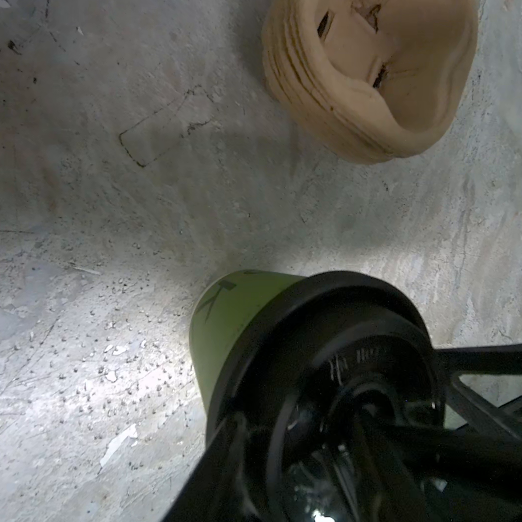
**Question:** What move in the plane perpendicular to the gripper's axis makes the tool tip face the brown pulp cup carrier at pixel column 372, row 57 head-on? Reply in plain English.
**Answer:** Aiming the tool tip at the brown pulp cup carrier at pixel column 372, row 57 without moving forward requires 4.4 centimetres to the right and 8.5 centimetres up.

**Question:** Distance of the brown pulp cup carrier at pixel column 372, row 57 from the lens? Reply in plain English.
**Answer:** In this image, the depth of the brown pulp cup carrier at pixel column 372, row 57 is roughly 20.3 centimetres.

